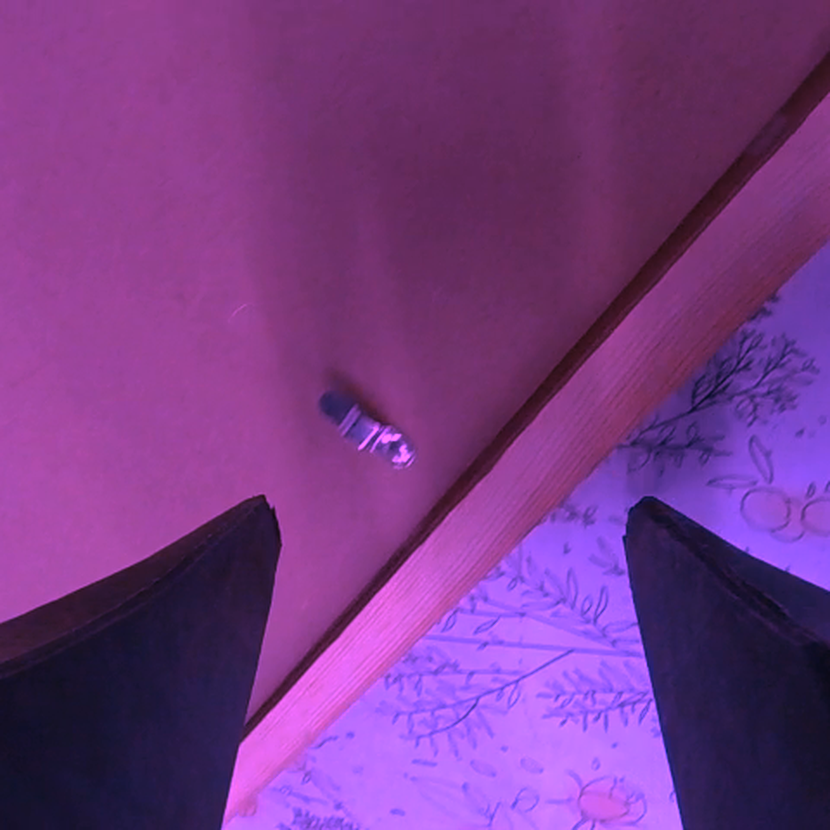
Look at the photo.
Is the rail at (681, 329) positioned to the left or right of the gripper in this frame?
right
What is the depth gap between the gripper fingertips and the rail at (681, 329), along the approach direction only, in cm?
1.5
